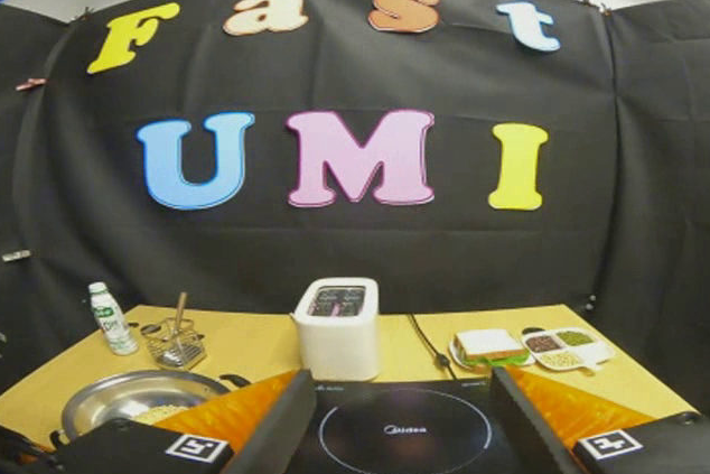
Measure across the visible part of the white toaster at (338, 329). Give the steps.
Physical size ≈ 12.0 cm
Edge pixels: (298, 331), (378, 328)
Apparent size = √((378 − 298)² + (331 − 328)²) = 80 px
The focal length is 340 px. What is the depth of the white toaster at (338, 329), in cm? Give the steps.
Distance from the camera = focal length × physical size / apparent size = 340 × 12.0 / 80 = 51.0 cm
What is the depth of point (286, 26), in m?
0.66
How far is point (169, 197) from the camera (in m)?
0.75
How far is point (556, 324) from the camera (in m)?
0.74
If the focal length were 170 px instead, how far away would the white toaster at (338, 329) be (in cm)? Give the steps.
Distance from the camera = focal length × physical size / apparent size = 170 × 12.0 / 80 = 25.5 cm
